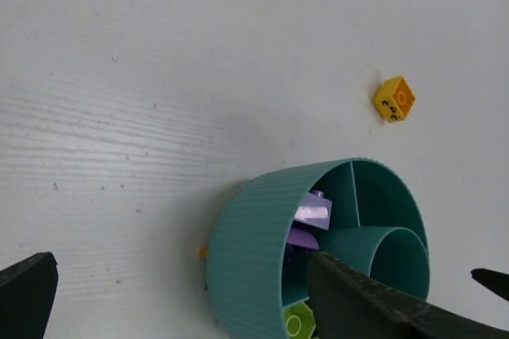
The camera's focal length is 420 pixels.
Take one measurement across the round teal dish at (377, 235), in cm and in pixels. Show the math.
Real size ≈ 15.6 cm
Opposite edges: (231, 337), (401, 180)
Size in pixels = sqrt((401 - 231)^2 + (337 - 180)^2) = 231 px
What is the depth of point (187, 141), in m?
0.307
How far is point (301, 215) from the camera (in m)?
0.253
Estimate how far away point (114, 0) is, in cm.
27.8
